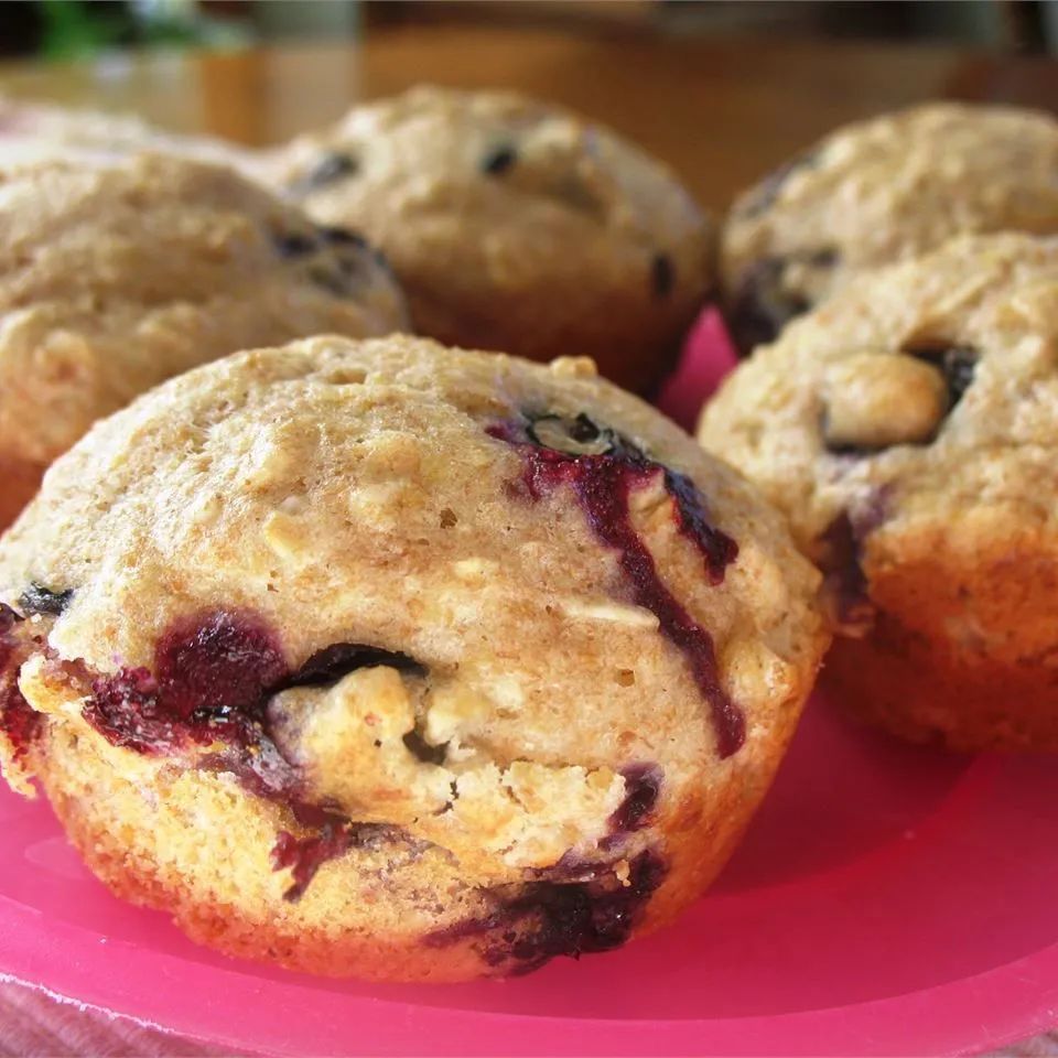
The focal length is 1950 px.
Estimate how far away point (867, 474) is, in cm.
23.3
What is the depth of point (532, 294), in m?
0.292
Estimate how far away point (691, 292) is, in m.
0.312
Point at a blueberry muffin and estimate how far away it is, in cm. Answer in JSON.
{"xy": [514, 227], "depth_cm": 29.3}
